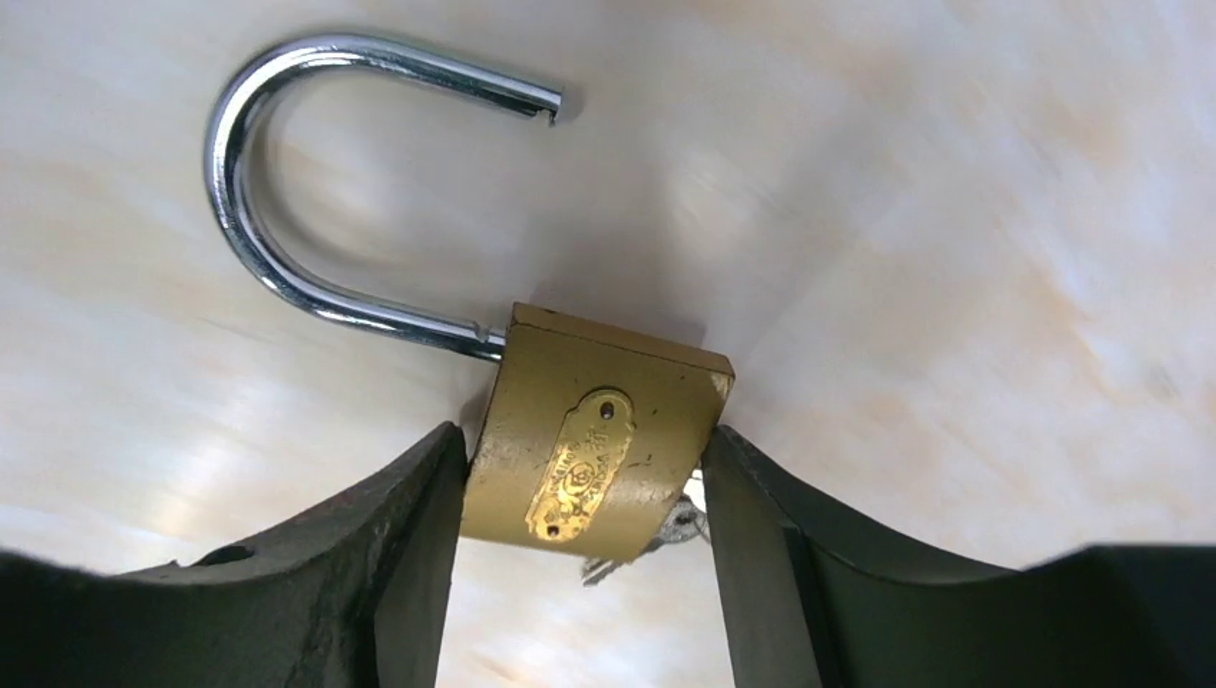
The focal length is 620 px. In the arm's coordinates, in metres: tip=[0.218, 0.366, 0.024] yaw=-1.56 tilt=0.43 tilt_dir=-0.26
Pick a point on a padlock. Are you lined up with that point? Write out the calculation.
Padlock: at (610, 394)
Spot straight below the gripper: (591, 433)
Gap right in the image ≈ 0.003 m
Gap up in the image ≈ 0.017 m
Image right, in the arm's axes = (cos(yaw), sin(yaw)) = (cos(-1.56), sin(-1.56)) = (0.011, -1.000)
Image up, in the arm's axes = (-sin(yaw), cos(yaw)) = (1.000, 0.011)
Move = gap right × image right + gap up × image up = 0.003 × (0.011, -1.000) + 0.017 × (1.000, 0.011) = (0.017, -0.003) m
Goal = tip + move = (0.218, 0.366) + (0.017, -0.003) = (0.235, 0.363) m
Distance to move = √(0.017² + (-0.003)²) = 0.017 m
Lined up (within 0.02 m)? 0.017 < 0.02, so yes
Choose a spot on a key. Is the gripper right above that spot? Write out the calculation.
Key: at (686, 523)
Spot straight below the gripper: (591, 433)
Gap right in the image ≈ 0.028 m
Gap up in the image ≈ -0.038 m
Image right, in the arm's axes = (cos(yaw), sin(yaw)) = (cos(-1.56), sin(-1.56)) = (0.011, -1.000)
Image up, in the arm's axes = (-sin(yaw), cos(yaw)) = (1.000, 0.011)
Move = gap right × image right + gap up × image up = 0.028 × (0.011, -1.000) + (-0.038) × (1.000, 0.011) = (-0.038, -0.028) m
Goal = tip + move = (0.218, 0.366) + (-0.038, -0.028) = (0.180, 0.338) m
Distance to move = √((-0.038)² + (-0.028)²) = 0.047 m
Lined up (within 0.02 m)? 0.047 ≥ 0.02, so no
